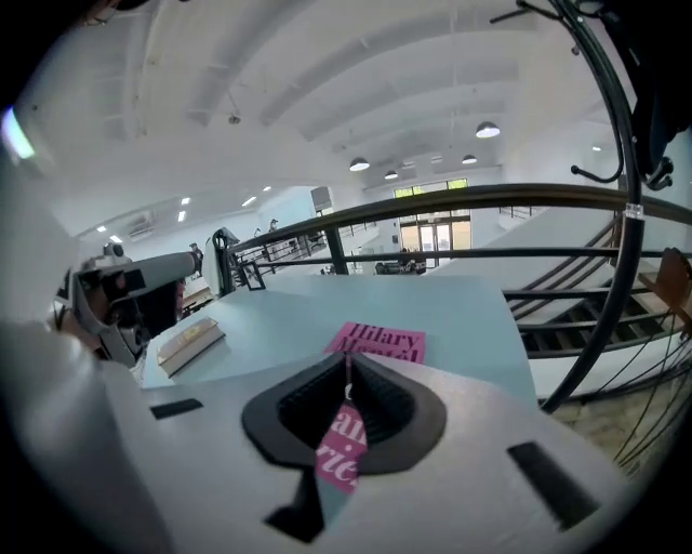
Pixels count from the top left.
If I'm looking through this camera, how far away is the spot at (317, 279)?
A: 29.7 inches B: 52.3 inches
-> A
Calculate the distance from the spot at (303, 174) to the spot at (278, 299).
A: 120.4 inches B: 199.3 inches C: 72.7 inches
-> B
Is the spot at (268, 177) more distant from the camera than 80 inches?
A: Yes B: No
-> A
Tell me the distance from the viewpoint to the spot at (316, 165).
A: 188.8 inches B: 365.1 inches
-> A
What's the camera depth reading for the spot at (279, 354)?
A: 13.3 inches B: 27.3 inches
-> A
